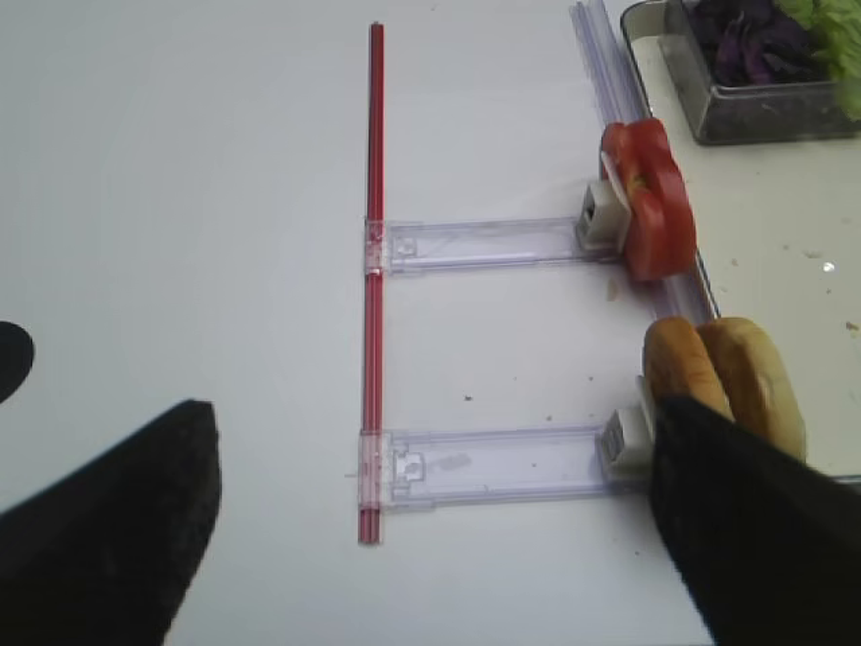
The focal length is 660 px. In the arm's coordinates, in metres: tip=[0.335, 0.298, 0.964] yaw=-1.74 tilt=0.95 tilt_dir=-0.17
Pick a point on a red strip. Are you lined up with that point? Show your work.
Red strip: pixel (371, 407)
Going straight down, the gripper lands at: (432, 609)
Error right in the image ≈ -0.031 m
Error up in the image ≈ 0.097 m
Image right, in the arm's axes = (cos(yaw), sin(yaw)) = (cos(-1.74), sin(-1.74)) = (-0.168, -0.986)
Image up, in the arm's axes = (-sin(yaw), cos(yaw)) = (0.986, -0.168)
Move = error right × image right + error up × image up = -0.031 × (-0.168, -0.986) + 0.097 × (0.986, -0.168) = (0.101, 0.014) m
Target = tip + move = (0.335, 0.298) + (0.101, 0.014) = (0.436, 0.312) m
Length of the move = √(0.101² + 0.014²) = 0.102 m
Lined up (within 0.02 m)? 0.102 ≥ 0.02, so no
